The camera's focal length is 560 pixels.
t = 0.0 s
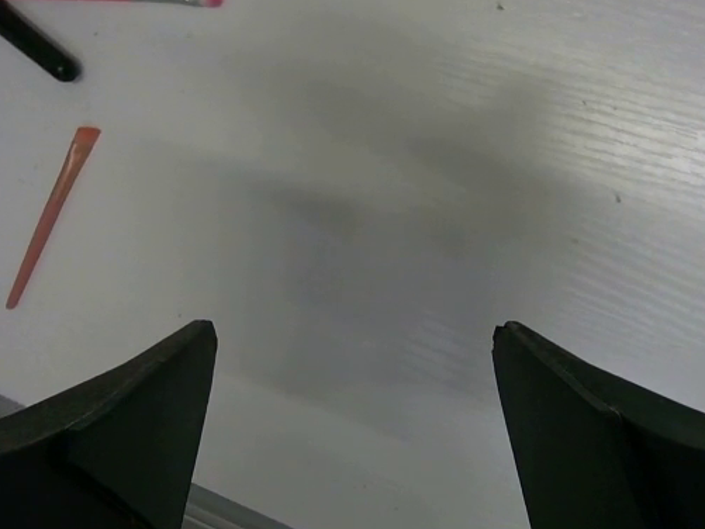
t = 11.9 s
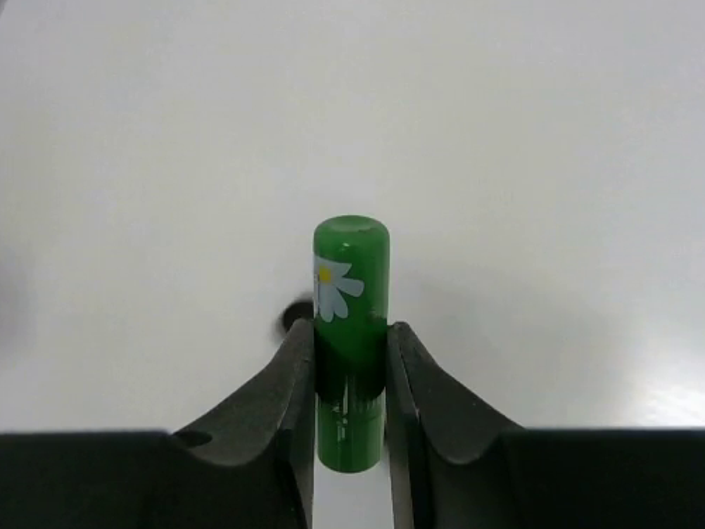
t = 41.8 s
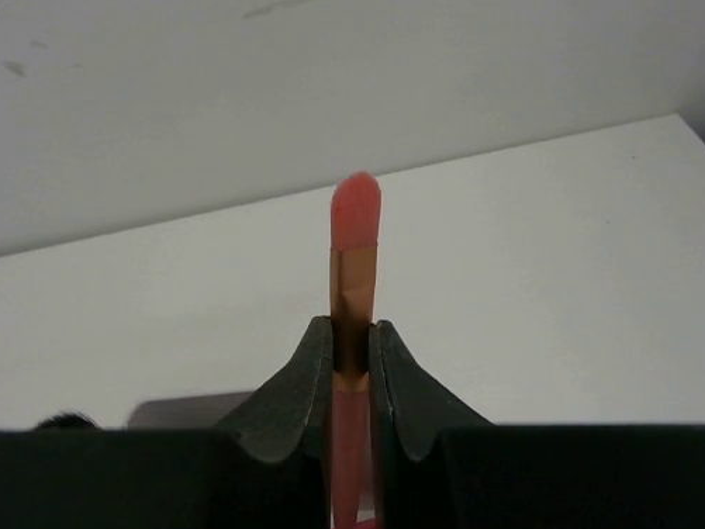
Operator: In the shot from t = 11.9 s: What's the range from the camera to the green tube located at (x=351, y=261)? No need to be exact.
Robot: 0.12 m.
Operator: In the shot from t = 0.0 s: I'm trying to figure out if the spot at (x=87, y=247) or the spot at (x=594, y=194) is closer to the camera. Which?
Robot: The spot at (x=594, y=194).
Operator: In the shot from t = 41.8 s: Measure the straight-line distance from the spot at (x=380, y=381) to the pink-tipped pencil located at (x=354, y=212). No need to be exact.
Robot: 0.05 m.
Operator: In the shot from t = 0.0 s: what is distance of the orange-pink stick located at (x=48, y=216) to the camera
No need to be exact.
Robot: 0.25 m.
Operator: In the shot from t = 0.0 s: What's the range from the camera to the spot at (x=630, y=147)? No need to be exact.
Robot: 0.18 m.
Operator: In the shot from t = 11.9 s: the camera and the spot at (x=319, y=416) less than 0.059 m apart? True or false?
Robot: False.
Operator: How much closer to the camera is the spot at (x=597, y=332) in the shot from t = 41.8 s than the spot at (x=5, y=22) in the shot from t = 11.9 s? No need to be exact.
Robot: 0.20 m.
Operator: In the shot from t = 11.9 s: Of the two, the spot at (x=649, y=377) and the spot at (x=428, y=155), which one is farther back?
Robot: The spot at (x=428, y=155).
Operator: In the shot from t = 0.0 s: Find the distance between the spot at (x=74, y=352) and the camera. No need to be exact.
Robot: 0.27 m.
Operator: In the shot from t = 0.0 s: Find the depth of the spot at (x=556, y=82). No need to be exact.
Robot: 0.18 m.
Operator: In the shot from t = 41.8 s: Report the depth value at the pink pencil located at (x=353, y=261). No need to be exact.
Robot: 0.14 m.
